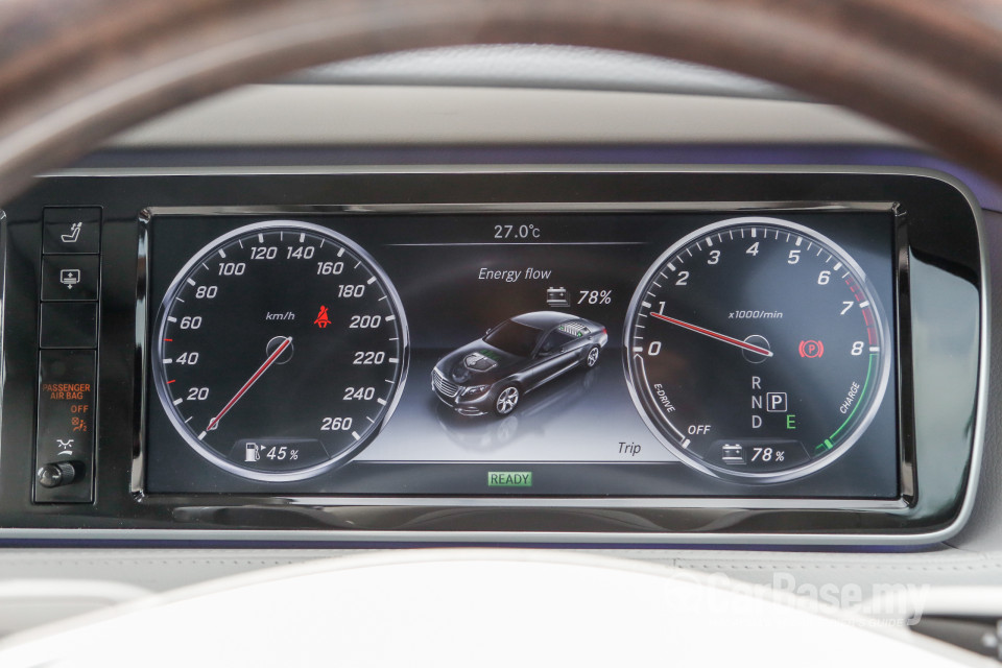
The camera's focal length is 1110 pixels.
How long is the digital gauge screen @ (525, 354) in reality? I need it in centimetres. Maybe 29.2 cm.
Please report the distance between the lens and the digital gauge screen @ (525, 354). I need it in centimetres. It's about 43.4 cm away.
